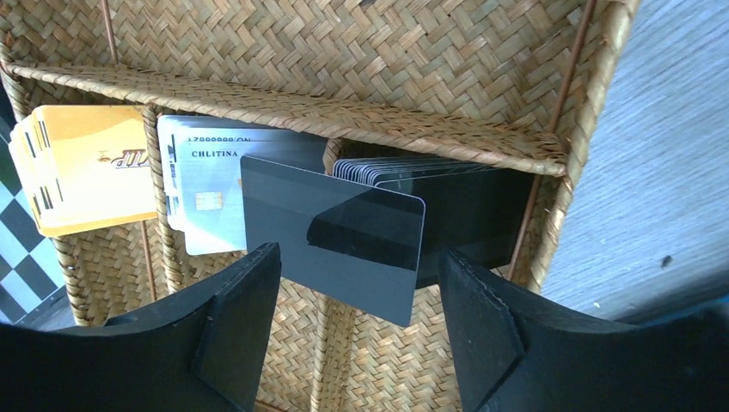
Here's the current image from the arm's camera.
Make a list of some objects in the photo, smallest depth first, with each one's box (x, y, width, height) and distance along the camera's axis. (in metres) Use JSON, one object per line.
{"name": "woven basket", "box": [0, 0, 640, 411], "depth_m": 0.162}
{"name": "yellow card", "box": [34, 106, 122, 124], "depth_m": 0.190}

